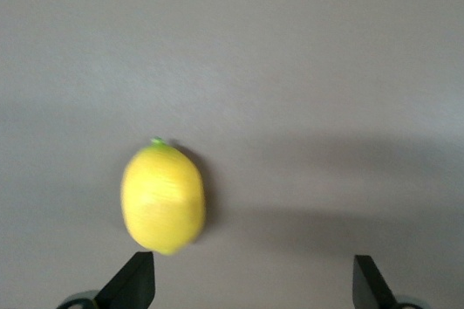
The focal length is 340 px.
[request] from the fingertips, is the lemon at (162, 199) under 20 cm away
Answer yes or no.
[reply] Yes.
